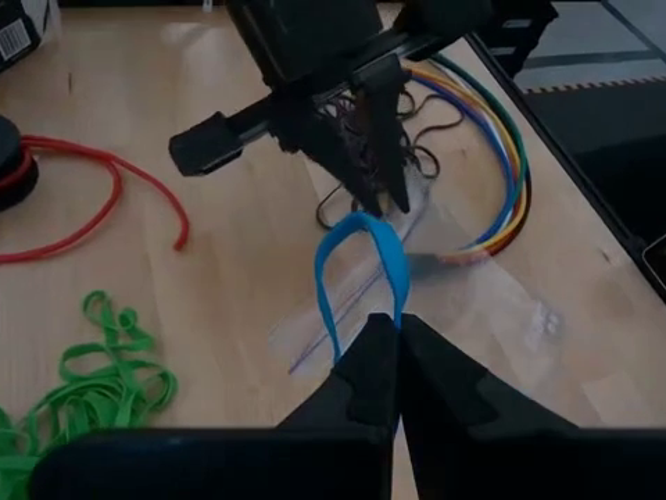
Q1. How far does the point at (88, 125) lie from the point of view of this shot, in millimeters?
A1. 371 millimeters

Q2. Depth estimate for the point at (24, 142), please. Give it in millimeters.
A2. 340 millimeters

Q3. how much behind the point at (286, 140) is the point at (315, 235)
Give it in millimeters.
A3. 99 millimeters

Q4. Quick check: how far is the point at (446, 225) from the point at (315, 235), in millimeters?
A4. 108 millimeters

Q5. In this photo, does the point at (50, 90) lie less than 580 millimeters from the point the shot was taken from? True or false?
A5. True

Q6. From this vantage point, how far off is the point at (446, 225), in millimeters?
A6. 362 millimeters

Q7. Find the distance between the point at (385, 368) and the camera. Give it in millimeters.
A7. 75 millimeters

